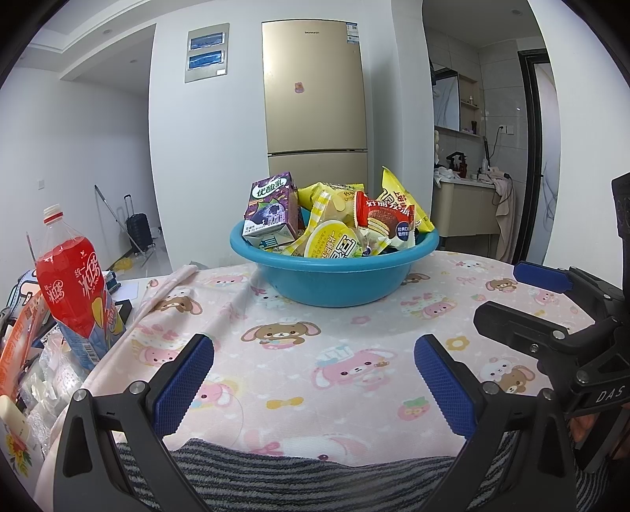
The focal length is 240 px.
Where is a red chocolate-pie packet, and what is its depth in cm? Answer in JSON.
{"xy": [384, 222], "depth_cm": 31.8}
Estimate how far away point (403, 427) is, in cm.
16.8
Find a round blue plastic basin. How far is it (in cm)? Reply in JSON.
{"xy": [335, 279], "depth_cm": 29.0}
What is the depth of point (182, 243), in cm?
175.0
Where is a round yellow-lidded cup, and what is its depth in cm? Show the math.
Position in the image: (333, 244)
Edges: (308, 239), (356, 239)
Span in pixels = 356 - 308 = 48 px
Actual span ≈ 5.6 cm
Depth = focal length · actual span / span in pixels = 240 · 5.6 / 48 = 28.0 cm
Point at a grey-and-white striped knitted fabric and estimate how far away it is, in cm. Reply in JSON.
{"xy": [299, 473], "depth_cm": 12.5}
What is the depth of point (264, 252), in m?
0.288
